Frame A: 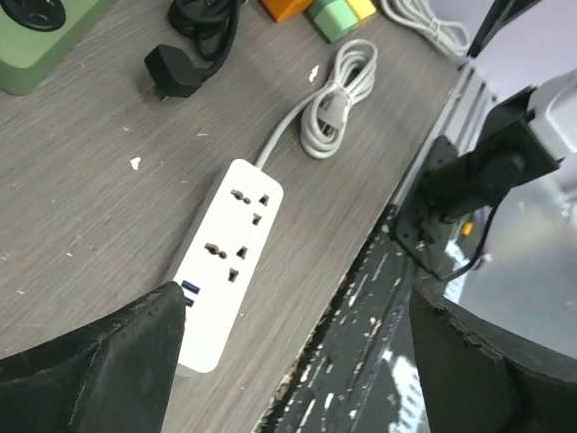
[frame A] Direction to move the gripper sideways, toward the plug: left.
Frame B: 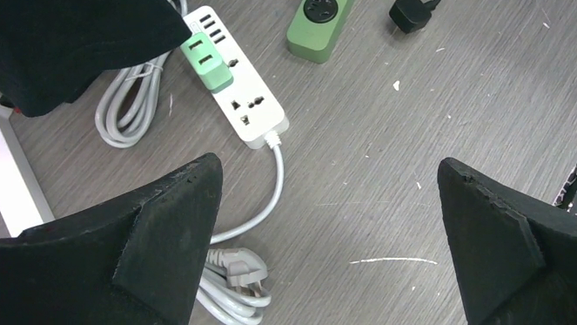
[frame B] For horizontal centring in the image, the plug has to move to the left.
